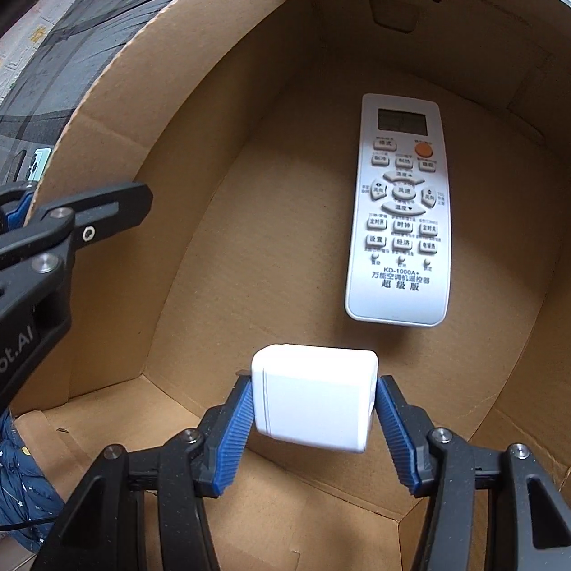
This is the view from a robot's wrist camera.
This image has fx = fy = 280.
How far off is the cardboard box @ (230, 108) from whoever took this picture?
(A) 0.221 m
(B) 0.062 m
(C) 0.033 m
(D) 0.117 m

D

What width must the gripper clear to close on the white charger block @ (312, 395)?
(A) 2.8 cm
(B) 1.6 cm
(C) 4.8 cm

C

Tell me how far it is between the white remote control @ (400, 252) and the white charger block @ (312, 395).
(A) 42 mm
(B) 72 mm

B

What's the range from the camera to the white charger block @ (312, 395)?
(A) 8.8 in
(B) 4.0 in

B

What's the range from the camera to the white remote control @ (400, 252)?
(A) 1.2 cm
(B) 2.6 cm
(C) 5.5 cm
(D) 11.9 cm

D

